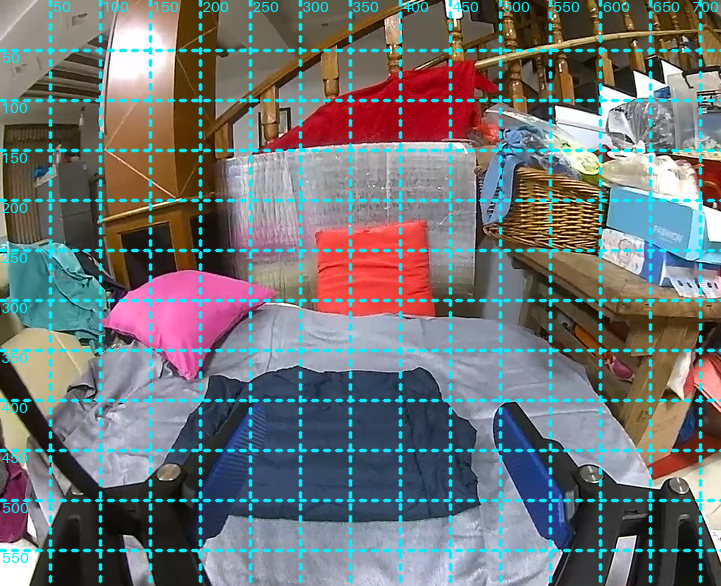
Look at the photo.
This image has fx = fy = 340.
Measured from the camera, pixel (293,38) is 319.2 cm away.
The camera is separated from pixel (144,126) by 97.0 cm.
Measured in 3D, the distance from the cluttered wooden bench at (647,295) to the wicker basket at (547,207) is 39.0 cm.
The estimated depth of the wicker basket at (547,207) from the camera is 77.4 cm.
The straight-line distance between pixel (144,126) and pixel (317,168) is 70.6 cm.
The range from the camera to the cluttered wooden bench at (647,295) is 46.0 cm.
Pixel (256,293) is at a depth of 96.4 cm.
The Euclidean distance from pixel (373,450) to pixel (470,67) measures 130.0 cm.
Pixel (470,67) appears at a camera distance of 103.8 cm.
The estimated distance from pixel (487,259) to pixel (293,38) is 373.8 cm.
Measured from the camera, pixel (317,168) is 119.4 cm away.
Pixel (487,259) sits 128.6 cm from the camera.
